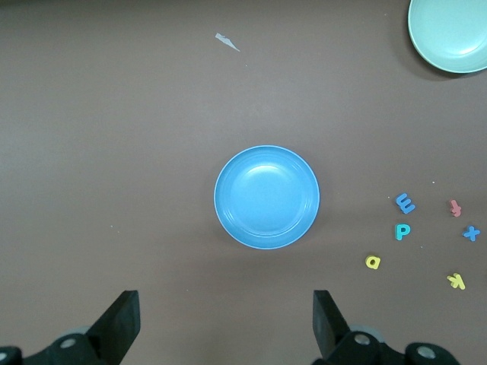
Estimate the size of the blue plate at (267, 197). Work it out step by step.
Physical size ≈ 19.8 cm
Edges: (214, 197), (319, 197)
Apparent size = 319 − 214 = 105 px
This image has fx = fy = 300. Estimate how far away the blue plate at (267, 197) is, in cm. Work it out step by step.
Depth = focal length × physical size ÷ apparent size = 300 × 19.8 ÷ 105 = 56.6 cm
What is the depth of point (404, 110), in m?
0.55
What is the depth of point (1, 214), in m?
0.61
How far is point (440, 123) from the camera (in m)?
0.55
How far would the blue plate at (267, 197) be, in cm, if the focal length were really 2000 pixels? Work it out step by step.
Depth = focal length × physical size ÷ apparent size = 2000 × 19.8 ÷ 105 = 377.1 cm
